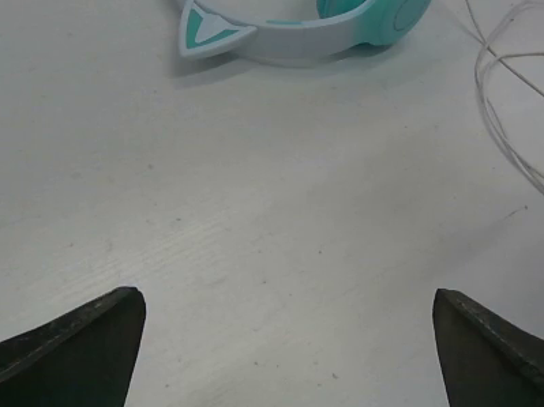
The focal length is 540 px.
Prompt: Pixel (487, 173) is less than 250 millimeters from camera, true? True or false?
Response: False.

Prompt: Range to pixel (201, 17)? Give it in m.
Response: 0.360 meters.

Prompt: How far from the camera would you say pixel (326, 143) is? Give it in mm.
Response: 354 millimeters.

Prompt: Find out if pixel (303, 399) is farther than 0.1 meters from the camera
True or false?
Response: True.

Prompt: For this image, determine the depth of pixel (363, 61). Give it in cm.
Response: 40.3 centimeters.

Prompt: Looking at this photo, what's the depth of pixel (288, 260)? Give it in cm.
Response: 30.2 centimeters.

